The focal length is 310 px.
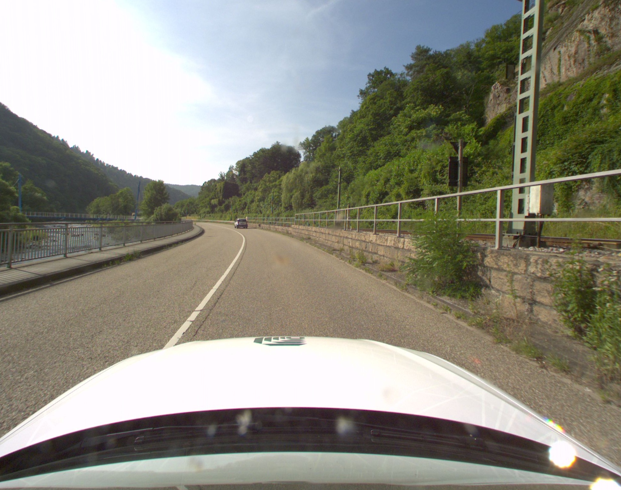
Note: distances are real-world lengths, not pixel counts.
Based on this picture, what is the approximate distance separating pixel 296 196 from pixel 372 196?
27274 millimetres

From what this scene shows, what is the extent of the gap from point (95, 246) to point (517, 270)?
45.4 ft

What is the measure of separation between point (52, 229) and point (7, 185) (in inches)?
2348

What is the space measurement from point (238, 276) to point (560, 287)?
6.38m

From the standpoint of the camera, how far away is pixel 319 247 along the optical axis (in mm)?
16609

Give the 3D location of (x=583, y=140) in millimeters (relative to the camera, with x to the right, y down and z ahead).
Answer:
(10911, -4229, 13633)

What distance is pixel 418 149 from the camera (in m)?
31.8

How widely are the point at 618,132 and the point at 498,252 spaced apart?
458 inches

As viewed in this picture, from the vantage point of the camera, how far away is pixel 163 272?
8.71 metres

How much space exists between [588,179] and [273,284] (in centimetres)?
1400

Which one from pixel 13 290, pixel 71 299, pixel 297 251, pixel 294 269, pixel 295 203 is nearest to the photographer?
pixel 71 299

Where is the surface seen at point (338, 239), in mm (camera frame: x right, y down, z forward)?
(1290, -330, 15747)

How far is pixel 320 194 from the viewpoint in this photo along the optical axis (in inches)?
2122

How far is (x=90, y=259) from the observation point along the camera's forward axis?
9.75 metres

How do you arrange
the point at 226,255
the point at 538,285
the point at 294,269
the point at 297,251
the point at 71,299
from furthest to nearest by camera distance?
the point at 297,251
the point at 226,255
the point at 294,269
the point at 71,299
the point at 538,285

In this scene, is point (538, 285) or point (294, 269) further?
point (294, 269)

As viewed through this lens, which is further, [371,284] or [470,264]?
[371,284]

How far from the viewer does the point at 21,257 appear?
316 inches

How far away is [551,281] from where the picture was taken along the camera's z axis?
3989 millimetres

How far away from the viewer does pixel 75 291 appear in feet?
20.2

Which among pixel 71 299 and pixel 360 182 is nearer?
pixel 71 299

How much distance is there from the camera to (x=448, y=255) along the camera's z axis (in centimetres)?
607

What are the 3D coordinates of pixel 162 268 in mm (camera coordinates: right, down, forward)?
(-4659, 738, 9382)
